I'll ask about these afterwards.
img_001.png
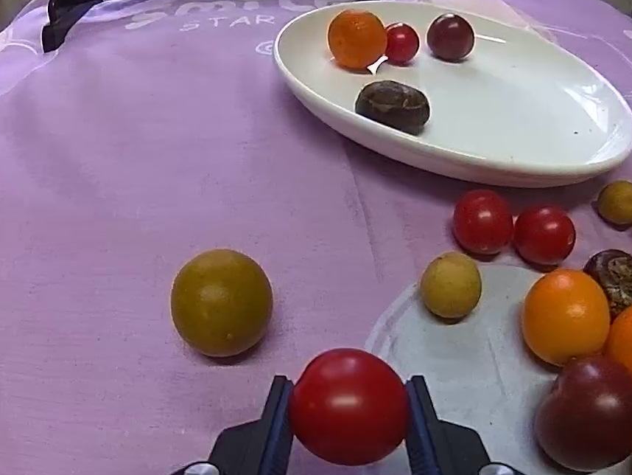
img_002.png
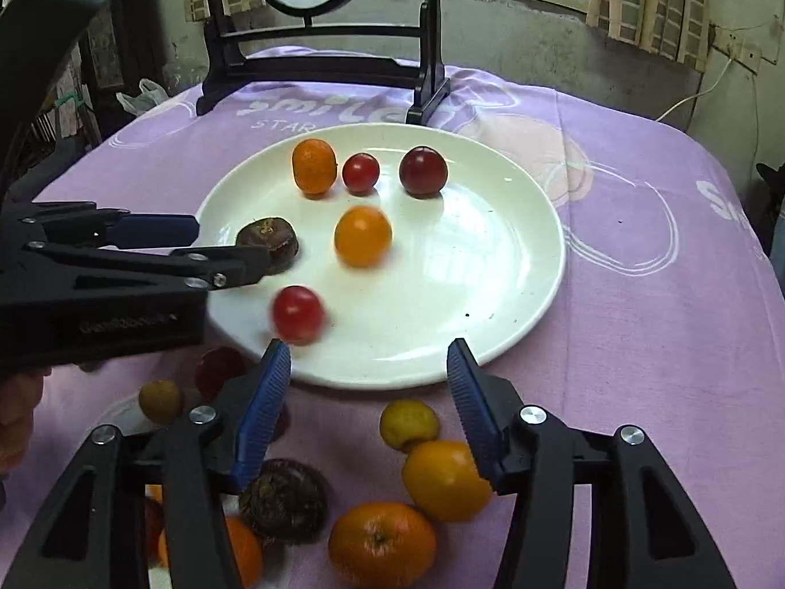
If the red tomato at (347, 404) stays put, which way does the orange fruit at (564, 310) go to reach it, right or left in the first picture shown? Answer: Left.
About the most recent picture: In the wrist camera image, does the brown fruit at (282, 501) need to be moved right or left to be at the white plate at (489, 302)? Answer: Right.
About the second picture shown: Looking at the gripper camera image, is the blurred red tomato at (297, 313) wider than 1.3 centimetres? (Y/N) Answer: Y.
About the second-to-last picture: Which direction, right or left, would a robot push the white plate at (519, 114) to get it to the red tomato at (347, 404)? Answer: Left.
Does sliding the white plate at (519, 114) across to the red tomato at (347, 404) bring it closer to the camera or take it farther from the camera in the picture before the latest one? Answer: Closer.
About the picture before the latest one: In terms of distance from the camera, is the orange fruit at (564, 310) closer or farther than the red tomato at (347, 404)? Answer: Farther.
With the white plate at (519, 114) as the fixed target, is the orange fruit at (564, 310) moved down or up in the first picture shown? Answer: Up.
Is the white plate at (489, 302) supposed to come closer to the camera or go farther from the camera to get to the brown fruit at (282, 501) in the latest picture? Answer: Closer.
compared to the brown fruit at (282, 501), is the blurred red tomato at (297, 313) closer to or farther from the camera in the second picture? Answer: Farther.
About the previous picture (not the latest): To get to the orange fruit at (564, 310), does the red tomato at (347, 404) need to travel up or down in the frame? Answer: Up.
